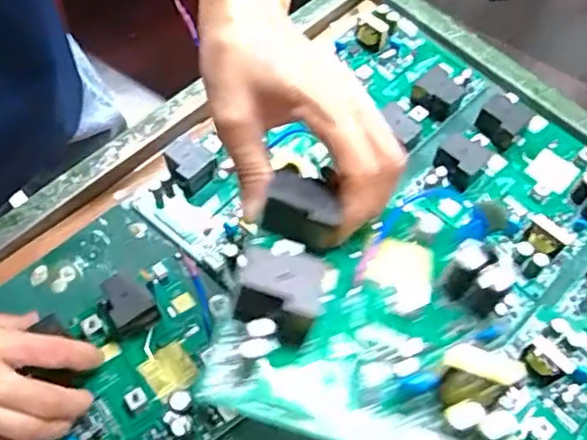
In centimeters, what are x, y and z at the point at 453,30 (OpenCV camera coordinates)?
(12.7, -15.1, 50.9)

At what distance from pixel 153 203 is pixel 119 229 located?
0.095ft

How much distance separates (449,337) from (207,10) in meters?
0.175

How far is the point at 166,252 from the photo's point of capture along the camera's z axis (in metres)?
0.413

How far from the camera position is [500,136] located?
0.454 m

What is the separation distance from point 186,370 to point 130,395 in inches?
1.46

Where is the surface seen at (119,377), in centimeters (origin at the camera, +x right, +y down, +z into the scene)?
(-10.4, 9.5, 36.4)

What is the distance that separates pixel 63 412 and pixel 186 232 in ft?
0.471

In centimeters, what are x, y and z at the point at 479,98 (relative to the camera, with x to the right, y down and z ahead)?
(13.6, -8.8, 46.3)

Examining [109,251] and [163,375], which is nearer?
[163,375]

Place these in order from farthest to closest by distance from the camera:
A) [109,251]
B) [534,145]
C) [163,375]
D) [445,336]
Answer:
[534,145], [109,251], [163,375], [445,336]

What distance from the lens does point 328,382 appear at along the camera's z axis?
0.228 meters

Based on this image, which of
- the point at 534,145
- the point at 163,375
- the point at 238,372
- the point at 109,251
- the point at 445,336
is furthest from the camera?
the point at 534,145

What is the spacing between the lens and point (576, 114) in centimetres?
46.9

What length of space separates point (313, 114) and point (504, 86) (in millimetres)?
283

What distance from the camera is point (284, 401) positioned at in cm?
21.6

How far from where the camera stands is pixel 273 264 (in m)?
0.230

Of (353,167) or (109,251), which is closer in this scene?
(353,167)

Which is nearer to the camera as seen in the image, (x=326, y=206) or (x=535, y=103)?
(x=326, y=206)

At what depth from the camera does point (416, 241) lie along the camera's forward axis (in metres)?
0.294

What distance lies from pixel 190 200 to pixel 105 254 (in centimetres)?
6.8

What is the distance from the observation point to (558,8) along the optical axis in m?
1.296

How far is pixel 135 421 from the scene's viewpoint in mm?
351
